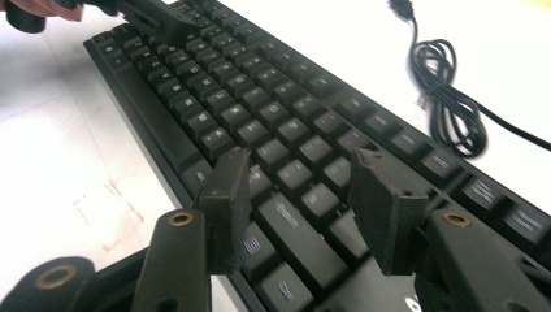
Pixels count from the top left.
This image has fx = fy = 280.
<question>What is the real-world size of the shift key located at (319, 265) at its longest in cm? Tell me briefly.</question>
<answer>It's about 4.5 cm long.</answer>
<question>I'm curious how wide the shift key located at (319, 265) is. (in cm) Tell me briefly.</question>
<answer>Around 1.7 cm, I'd say.</answer>
<question>Can you tell me whether the shift key located at (319, 265) or the black keyboard located at (224, 94) is closer to the camera? Tell me briefly.</question>
<answer>The shift key, it seems.</answer>
